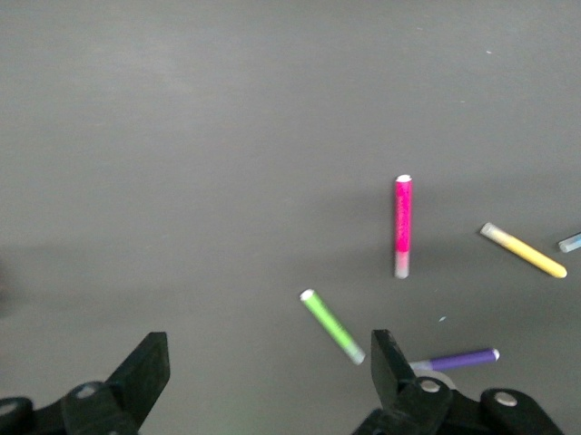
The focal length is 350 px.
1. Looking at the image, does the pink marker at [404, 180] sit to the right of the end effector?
yes
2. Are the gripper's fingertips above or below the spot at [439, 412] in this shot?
above
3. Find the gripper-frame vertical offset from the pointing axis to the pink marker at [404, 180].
up by 0.088 m
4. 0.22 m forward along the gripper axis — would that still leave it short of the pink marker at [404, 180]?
yes
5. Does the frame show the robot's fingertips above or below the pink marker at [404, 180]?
below
